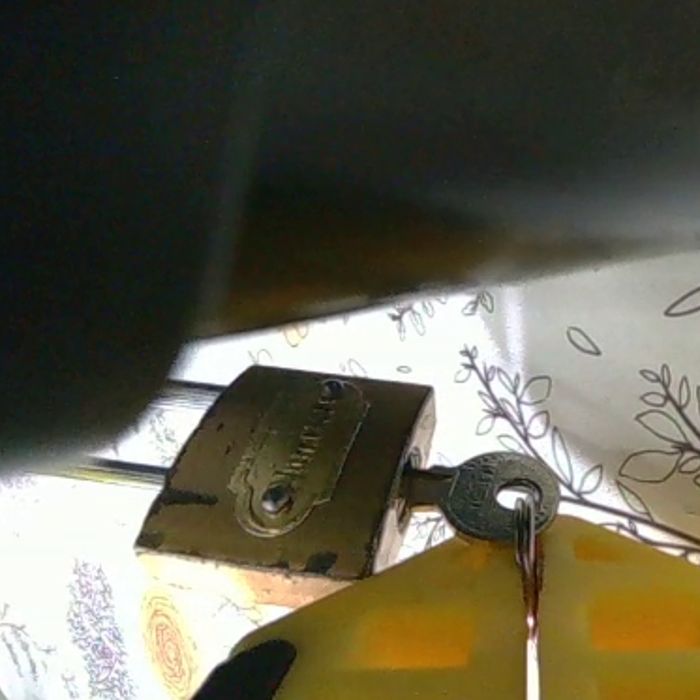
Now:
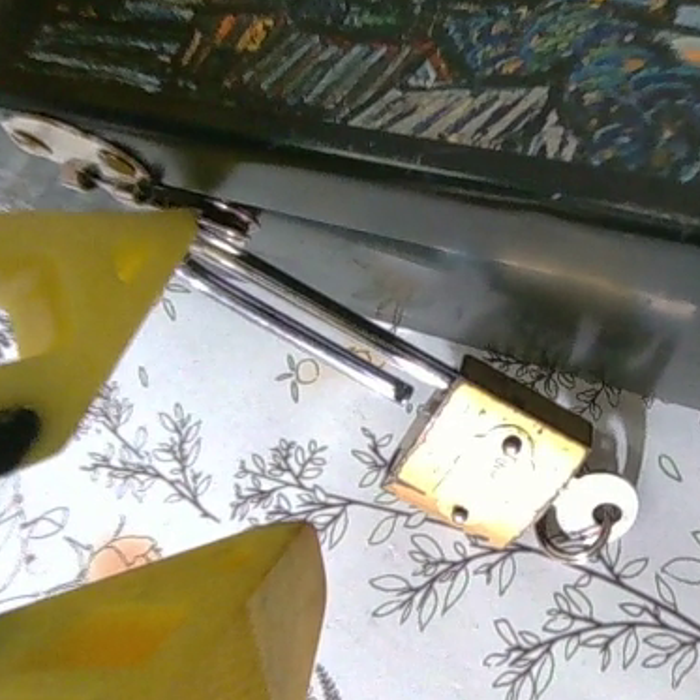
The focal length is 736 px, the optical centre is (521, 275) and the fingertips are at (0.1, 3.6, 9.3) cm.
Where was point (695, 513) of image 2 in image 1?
[630, 391]
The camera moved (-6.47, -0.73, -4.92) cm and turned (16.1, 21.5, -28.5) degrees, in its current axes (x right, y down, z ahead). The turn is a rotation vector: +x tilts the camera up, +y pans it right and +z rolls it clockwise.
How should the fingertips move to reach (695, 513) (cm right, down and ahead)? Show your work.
Same point in image 1: (630, 391)
Lens distortion: small
With the camera's turn undone = (630, 391) rotated by (-16.1, -21.5, 28.5) degrees = (222, 591)
Shift in x = 222 - 695 = -473 px
Pixels from centre = 222 - 521 = -299 px
Depth = (focal length * move right - pixels from centre * move ahead) / shift = (736 * (-6.47) - (-299) * (-4.92)) / (-473) = (-4761.92 - 1471.08) / (-473) = -6233 / (-473) = 13.2 cm
Right of the camera = (x - centre x) * depth / focal length = (695 - 521) * 13.2 / 736 = 3.1 cm
Down from the camera = (y - centre y) * depth / focal length = (513 - 275) * 13.2 / 736 = 4.3 cm
Offset = (right, down, depth) - fingertips = (3.1, 4.3, 13.2) - (0.1, 3.6, 9.3) = (3.0, 0.7, 3.9) cm
Between the fingers? no
